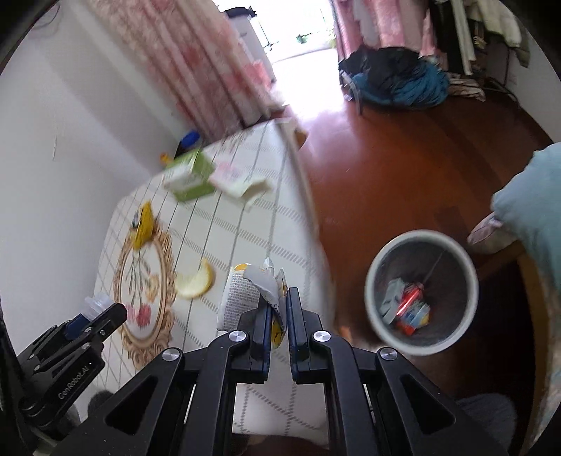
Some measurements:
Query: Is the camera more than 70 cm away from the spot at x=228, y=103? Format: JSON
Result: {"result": true}
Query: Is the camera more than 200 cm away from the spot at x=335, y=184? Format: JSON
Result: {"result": false}
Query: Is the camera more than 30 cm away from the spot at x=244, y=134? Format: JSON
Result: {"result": true}
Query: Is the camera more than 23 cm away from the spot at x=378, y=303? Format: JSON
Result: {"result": true}
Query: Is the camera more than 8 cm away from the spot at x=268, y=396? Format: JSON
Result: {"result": true}
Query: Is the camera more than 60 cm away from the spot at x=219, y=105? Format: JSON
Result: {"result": true}
